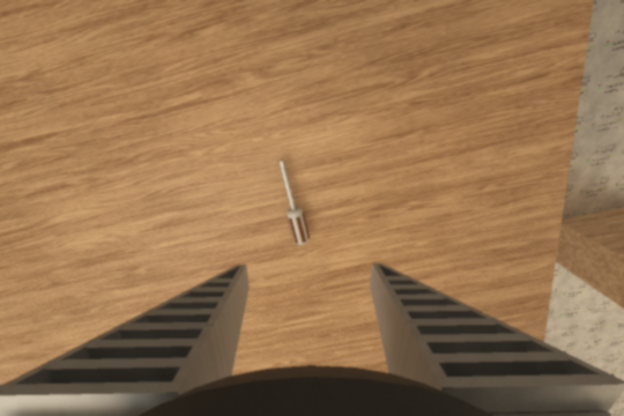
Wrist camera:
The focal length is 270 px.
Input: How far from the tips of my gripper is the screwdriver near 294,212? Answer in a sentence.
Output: The separation between the fingertips and the screwdriver near 294,212 measures 12 inches.
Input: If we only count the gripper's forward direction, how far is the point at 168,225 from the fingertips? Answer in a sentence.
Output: Along the tool axis, the point at 168,225 sits beyond the tool tip by 12 inches.
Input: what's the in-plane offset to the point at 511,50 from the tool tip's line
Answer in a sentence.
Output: Getting the TCP in line with the point at 511,50 takes 10 inches right and 4 inches up.
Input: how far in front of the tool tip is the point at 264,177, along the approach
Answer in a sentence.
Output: To be level with the point at 264,177, the gripper must still advance 12 inches.
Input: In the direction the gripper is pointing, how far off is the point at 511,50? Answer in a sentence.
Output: The forward distance from the fingertips along the tool axis to the point at 511,50 is 12 inches.
